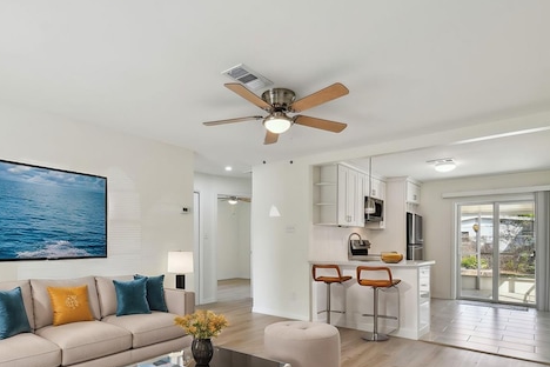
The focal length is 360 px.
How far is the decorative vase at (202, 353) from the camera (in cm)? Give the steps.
Endpoints: (202, 338), (202, 365)
Real span ≈ 18.8 cm
Span in the image = 365 − 338 = 27 px
Distance from the camera = focal length × real span / span in the image = 360 × 18.8 / 27 = 250.7 cm
